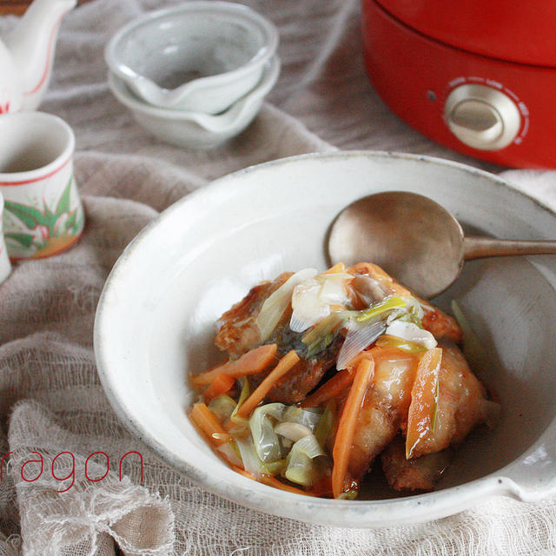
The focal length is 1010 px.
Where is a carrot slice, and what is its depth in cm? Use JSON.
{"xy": [349, 425], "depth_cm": 41.4}
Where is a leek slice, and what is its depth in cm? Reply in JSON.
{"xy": [280, 303], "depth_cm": 45.2}
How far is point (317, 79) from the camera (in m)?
0.715
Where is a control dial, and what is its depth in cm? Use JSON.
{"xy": [482, 116], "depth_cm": 55.2}
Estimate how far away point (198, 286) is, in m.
0.488
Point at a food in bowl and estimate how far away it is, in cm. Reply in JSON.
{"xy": [338, 385], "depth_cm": 43.2}
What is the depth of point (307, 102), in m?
0.698
